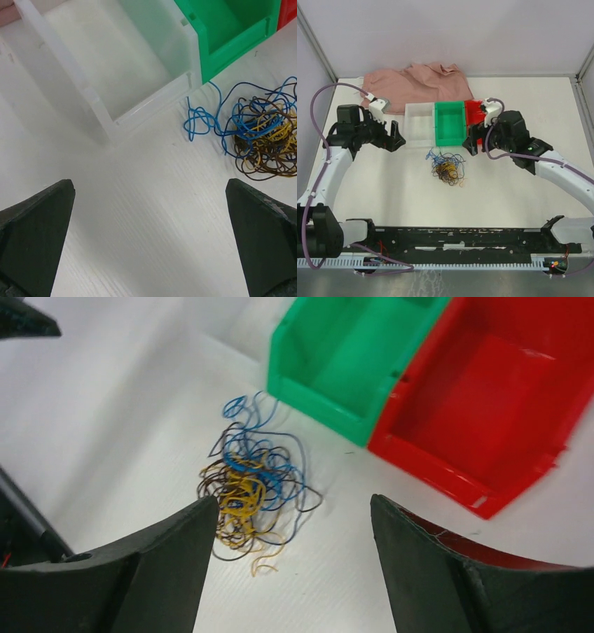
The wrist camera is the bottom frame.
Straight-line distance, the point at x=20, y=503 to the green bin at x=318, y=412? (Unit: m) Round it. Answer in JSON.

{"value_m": 0.44}

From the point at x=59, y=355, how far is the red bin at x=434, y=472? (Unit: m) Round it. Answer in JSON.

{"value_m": 0.55}

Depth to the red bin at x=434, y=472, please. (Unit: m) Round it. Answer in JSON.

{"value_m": 0.26}

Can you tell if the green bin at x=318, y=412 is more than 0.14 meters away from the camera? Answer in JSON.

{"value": true}

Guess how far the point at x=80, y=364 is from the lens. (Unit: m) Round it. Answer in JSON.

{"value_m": 0.44}

